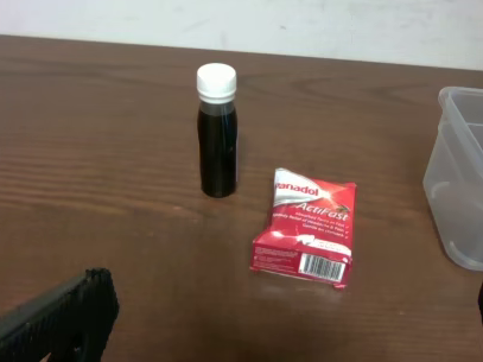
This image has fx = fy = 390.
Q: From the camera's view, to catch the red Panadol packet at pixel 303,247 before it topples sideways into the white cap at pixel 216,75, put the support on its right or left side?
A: left
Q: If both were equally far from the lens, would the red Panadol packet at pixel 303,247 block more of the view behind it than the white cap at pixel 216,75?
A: yes
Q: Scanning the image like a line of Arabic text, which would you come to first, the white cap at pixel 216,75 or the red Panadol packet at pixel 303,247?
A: the red Panadol packet
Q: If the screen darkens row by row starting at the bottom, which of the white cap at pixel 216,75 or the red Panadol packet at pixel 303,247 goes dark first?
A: the red Panadol packet
